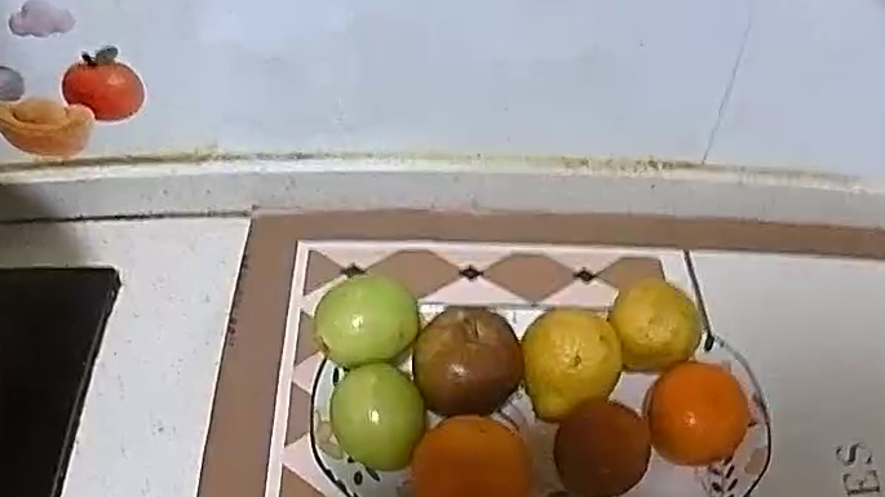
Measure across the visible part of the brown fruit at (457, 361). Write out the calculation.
Real size ≈ 6.2 cm
Opposite edges: (412, 361), (522, 361)
Size in pixels = 522 - 412 = 110 px
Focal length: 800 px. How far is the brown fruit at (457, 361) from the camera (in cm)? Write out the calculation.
Depth = focal length * real size / size in pixels = 800 * 6.2 / 110 = 45.1 cm
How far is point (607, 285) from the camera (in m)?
0.560
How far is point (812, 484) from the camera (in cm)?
45.8
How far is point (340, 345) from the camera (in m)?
0.447
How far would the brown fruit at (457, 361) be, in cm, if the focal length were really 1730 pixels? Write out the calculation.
Depth = focal length * real size / size in pixels = 1730 * 6.2 / 110 = 97.5 cm
